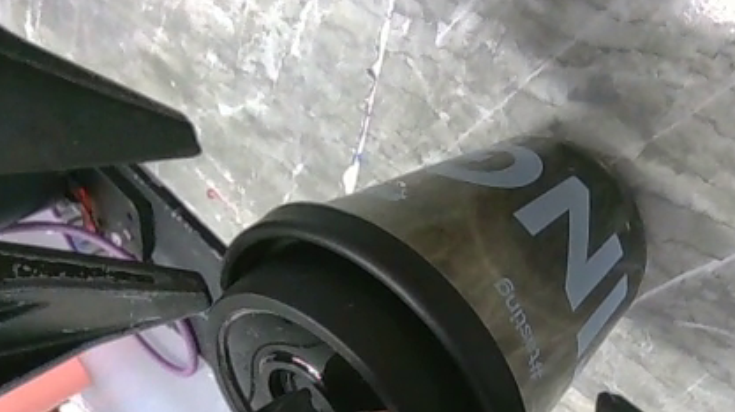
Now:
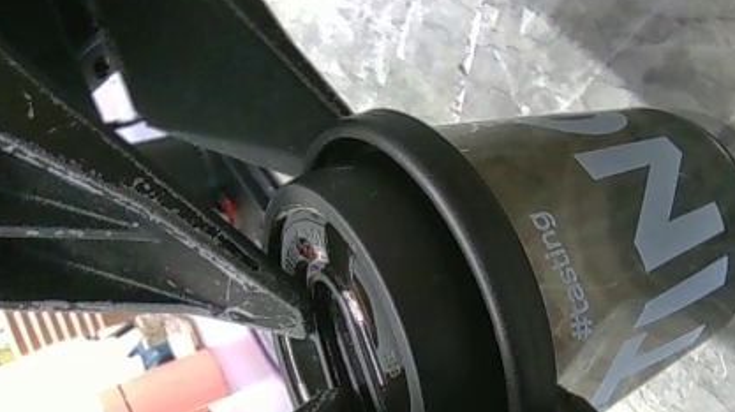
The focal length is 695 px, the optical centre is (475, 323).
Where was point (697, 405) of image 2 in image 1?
[625, 374]
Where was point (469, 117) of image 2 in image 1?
[381, 120]
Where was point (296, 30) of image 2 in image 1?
[158, 15]
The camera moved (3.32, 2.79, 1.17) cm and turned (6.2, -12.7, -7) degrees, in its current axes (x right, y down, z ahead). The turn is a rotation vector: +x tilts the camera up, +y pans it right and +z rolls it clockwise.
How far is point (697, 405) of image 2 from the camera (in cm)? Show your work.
Match in image 1: (625, 374)
Lens distortion: small
With the camera's turn undone = (625, 374) rotated by (-6.2, 12.7, 7) degrees = (788, 487)
Disparity in x = 788 - 697 = 91 px
Pixels from centre = 788 - 475 = 313 px
Depth = (focal length * move right - pixels from centre * move ahead) / disparity = (695 * 3.32 - 313 * 1.17) / 91 = (2307.4 - 366.21) / 91 = 1941.19 / 91 = 21.3 cm
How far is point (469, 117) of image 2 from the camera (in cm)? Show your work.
Match in image 1: (381, 120)
Lens distortion: small
With the camera's turn undone = (381, 120) rotated by (-6.2, 12.7, 7) degrees = (556, 199)
Disparity in x = 556 - 469 = 87 px
Pixels from centre = 556 - 475 = 81 px
Depth = (focal length * move right - pixels from centre * move ahead) / disparity = (695 * 3.32 - 81 * 1.17) / 87 = (2307.4 - 94.77) / 87 = 2212.63 / 87 = 25.4 cm
